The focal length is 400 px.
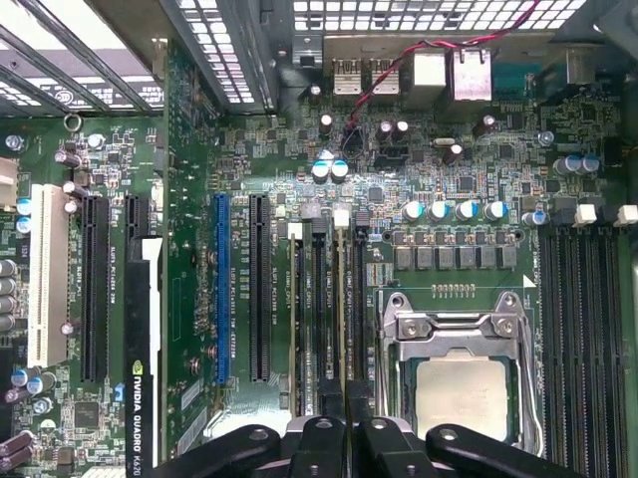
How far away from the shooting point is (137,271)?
0.128 metres

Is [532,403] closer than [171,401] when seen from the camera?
No

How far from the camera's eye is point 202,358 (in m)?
0.159

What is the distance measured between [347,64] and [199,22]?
79 millimetres

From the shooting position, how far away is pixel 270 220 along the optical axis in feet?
0.647

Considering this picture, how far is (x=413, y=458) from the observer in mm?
92

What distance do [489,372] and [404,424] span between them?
0.088 meters

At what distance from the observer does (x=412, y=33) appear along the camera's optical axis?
165 mm

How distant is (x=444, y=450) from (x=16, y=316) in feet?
0.664

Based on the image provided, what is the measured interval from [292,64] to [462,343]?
0.153 m

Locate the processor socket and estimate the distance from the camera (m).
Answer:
[461, 371], 0.187 m

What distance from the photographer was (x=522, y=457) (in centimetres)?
9.6

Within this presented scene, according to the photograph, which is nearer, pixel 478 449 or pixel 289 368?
pixel 478 449

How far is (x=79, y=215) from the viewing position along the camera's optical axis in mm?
196

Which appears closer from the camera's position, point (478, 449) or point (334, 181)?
point (478, 449)

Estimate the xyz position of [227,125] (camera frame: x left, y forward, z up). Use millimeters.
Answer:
(45, 200, 60)

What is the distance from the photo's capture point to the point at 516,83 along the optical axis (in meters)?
0.195

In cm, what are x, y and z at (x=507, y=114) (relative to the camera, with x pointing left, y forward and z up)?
(-9.8, 20.1, 6.7)
